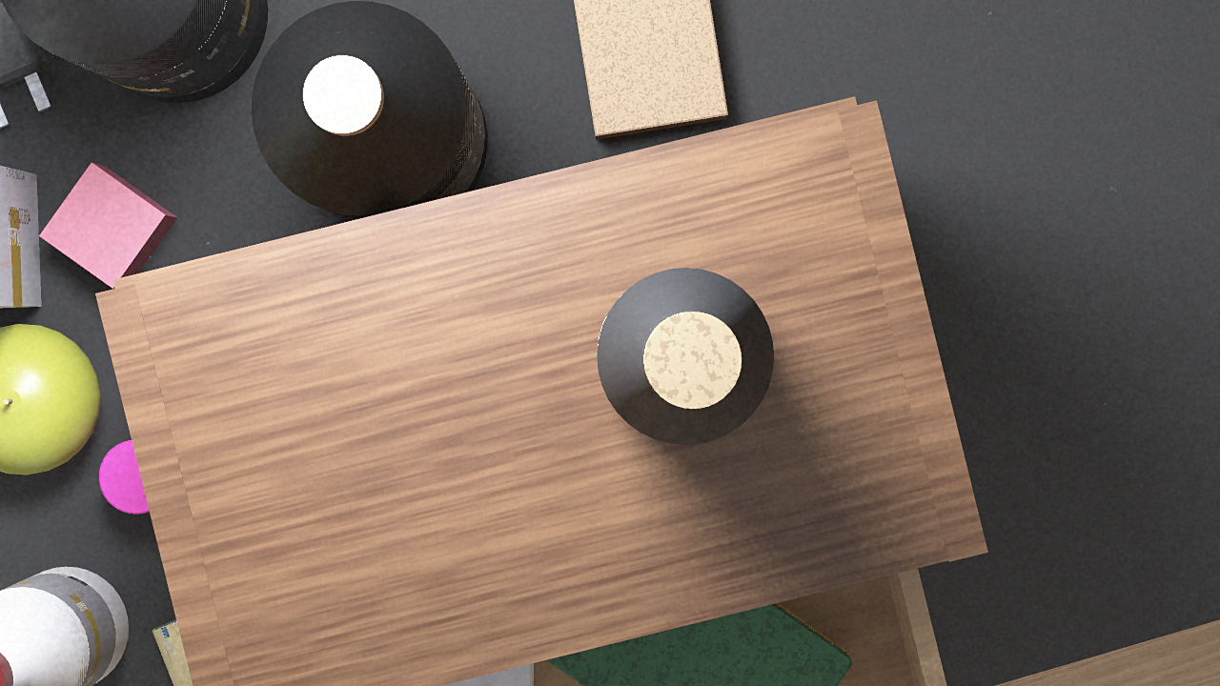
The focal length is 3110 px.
[request] Can you tell how far the spot at pixel (40,90) is from the camera in m?
[reply] 1.50
[request] Measure how far the block at (108,225) and the bottle at (685,355) are from each other. Answer in m.
[reply] 0.57
[request] I want to know how far the block at (108,225) is from the camera. Answer in m.
[reply] 1.47
[request] How long would a straight line from the spot at pixel (1082,329) to the spot at pixel (997,216) be in m?
[reply] 0.07
[request] Give the depth of the bottle at (685,355) relative to the camera. Answer in m.
[reply] 0.96
[request] How far into the scene is the spot at pixel (997,216), counting from the camera in m?
[reply] 1.51
